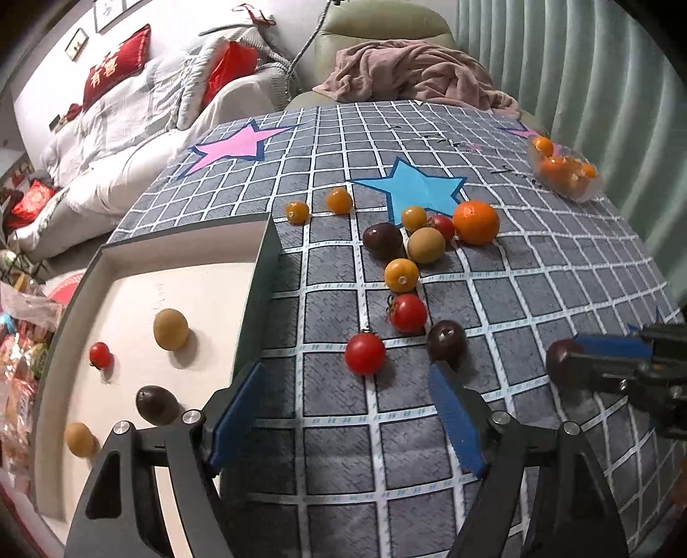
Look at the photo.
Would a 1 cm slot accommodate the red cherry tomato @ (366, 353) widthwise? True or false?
False
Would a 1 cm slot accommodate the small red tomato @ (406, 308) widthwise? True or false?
False
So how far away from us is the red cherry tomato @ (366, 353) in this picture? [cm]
Depth: 13.2 cm.
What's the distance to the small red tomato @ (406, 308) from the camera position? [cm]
Roughly 14.5 cm from the viewpoint.
